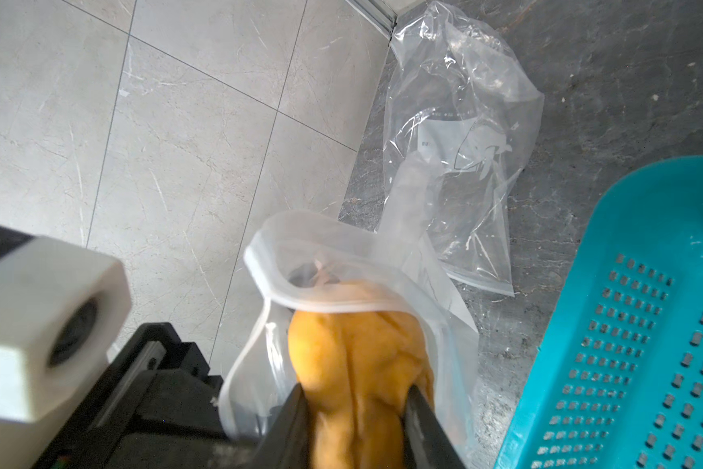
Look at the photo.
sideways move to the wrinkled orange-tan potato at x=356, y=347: left by 2mm
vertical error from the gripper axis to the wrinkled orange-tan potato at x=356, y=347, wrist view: up by 26mm
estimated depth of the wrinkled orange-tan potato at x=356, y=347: 80mm
